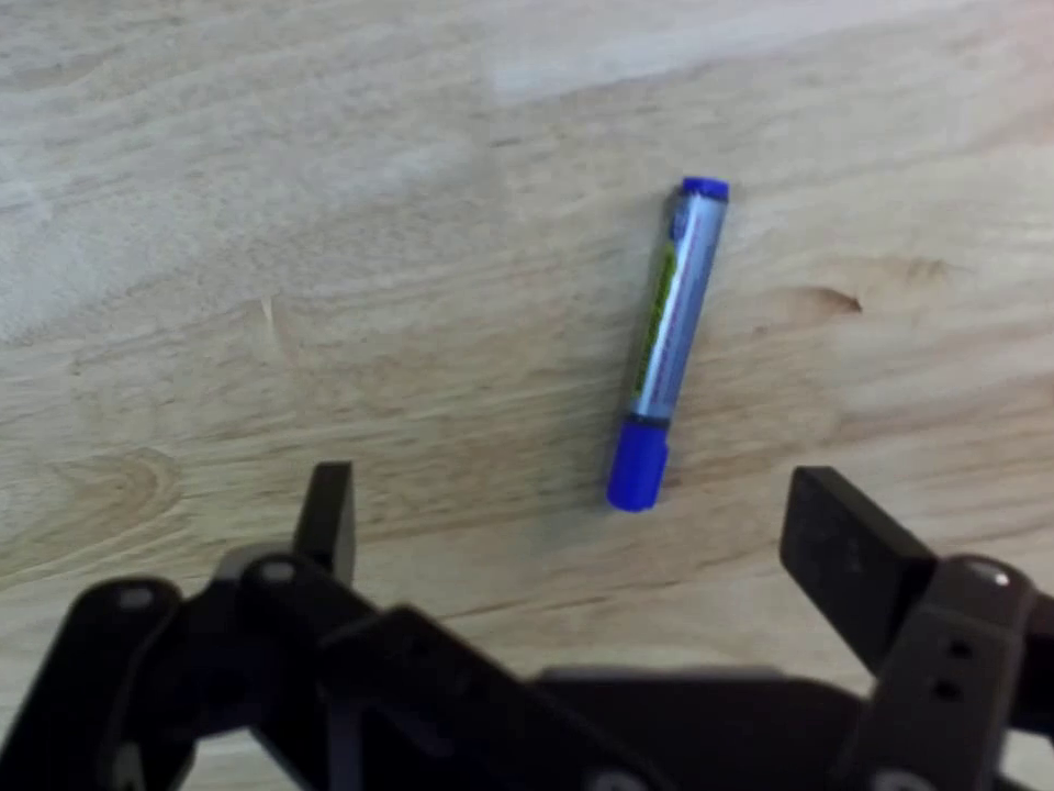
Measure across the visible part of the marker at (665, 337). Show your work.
True size ≈ 12.6 cm
Endpoints: (624, 510), (703, 179)
Size in pixels = √((703 − 624)² + (510 − 179)²) = 340 px
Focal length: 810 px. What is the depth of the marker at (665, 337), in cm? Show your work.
Depth = focal length × true size / size in pixels = 810 × 12.6 / 340 = 30.0 cm
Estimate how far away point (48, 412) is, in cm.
33.6
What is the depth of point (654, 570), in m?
0.333
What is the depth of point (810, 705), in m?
0.091
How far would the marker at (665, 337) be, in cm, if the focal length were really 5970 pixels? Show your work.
Depth = focal length × true size / size in pixels = 5970 × 12.6 / 340 = 221.2 cm
